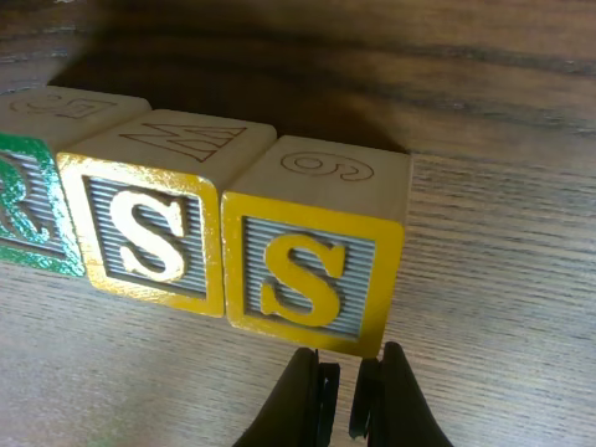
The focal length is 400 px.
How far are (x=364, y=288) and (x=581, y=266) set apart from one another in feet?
0.18

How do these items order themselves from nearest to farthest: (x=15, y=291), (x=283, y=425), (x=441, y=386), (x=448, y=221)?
(x=283, y=425), (x=448, y=221), (x=441, y=386), (x=15, y=291)

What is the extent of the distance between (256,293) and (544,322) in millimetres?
71

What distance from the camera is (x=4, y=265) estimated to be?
5.65 inches

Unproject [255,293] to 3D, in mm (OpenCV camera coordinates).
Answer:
(-8, 13, 75)

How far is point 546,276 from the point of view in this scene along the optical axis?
0.09m

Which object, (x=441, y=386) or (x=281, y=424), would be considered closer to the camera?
(x=281, y=424)

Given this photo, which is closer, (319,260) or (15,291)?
(319,260)

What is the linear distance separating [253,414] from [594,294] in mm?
115

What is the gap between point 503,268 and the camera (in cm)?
9.1

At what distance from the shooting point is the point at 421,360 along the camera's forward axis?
4.39 inches

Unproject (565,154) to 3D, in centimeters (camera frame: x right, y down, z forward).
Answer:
(5.2, -1.3, 7.5)

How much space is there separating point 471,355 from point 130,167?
9.4cm

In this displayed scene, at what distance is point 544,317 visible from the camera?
94mm

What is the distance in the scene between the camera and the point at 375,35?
7.5cm

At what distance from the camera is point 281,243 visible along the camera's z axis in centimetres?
6.7

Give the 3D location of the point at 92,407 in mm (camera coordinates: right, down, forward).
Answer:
(-88, 79, 177)

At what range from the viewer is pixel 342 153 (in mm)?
81

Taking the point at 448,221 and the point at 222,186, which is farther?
the point at 448,221

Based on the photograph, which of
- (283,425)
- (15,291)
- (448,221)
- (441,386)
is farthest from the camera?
(15,291)

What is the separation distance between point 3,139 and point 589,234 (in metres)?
0.12

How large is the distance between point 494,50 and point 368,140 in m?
0.03

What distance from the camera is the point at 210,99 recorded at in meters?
0.09
